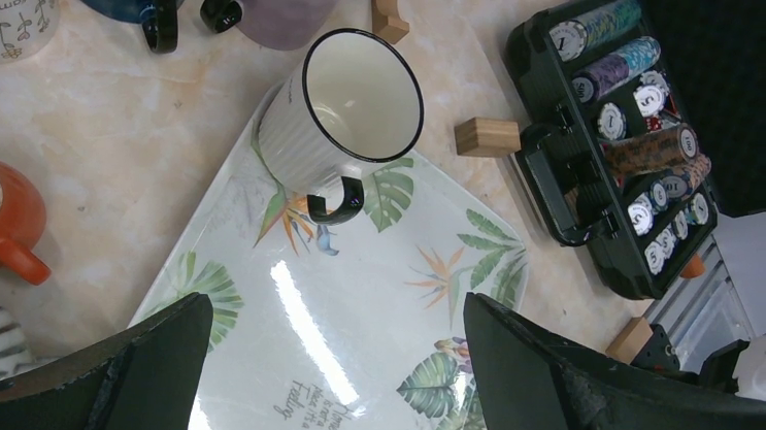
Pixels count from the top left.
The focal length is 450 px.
If the camera image is displayed rotated a half-turn, which side, right or left, would the wooden block located at (488, 138) be on relative to the mug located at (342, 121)? Left
Sorting the wooden block located at (488, 138) and the mug by pixel x in ascending order, which comes first, the mug or the wooden block located at (488, 138)? The mug
